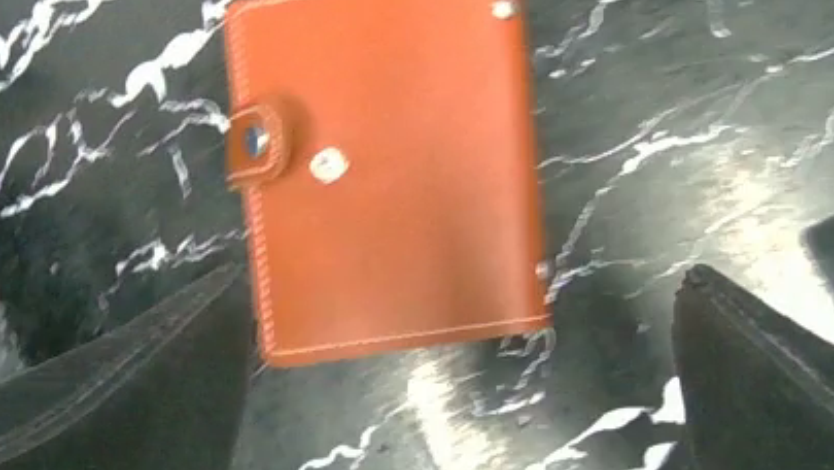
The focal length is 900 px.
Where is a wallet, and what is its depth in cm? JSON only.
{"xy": [384, 141], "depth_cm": 24.5}
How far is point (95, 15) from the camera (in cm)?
28.4
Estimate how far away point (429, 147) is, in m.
0.243
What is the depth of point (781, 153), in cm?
24.3
